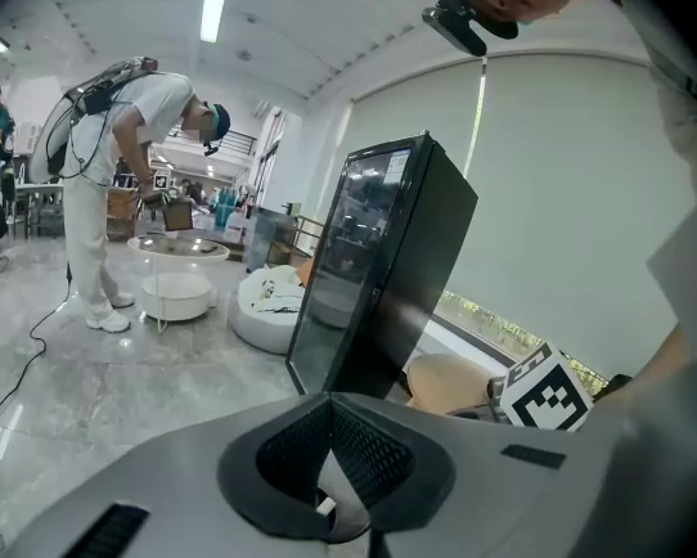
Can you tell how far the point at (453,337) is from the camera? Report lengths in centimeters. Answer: 108.7 centimeters
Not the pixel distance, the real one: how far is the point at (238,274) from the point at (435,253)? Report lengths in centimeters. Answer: 209.3 centimeters
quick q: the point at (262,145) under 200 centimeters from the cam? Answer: no
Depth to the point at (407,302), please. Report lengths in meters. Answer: 0.629 meters
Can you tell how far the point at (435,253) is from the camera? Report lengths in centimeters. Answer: 62.6 centimeters
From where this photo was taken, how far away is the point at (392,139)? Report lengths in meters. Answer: 1.616 meters
